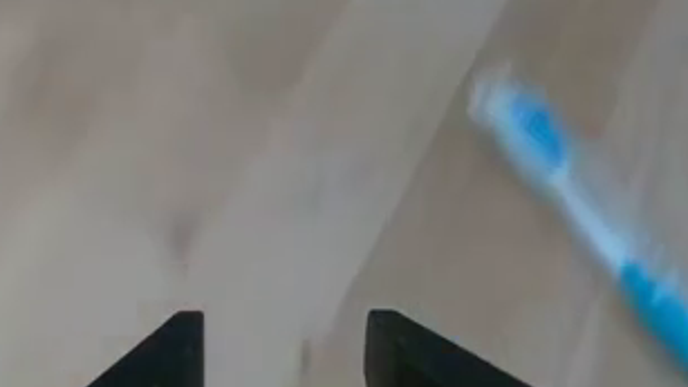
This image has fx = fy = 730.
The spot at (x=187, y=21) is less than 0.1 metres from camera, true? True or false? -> False
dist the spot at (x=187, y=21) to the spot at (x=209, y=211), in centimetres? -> About 6.5 centimetres
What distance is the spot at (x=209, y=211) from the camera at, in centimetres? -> About 21.4 centimetres
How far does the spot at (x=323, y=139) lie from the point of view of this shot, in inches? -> About 9.1 inches
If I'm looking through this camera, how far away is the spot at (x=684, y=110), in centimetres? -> About 26.6 centimetres
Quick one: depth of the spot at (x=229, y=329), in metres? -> About 0.204 metres
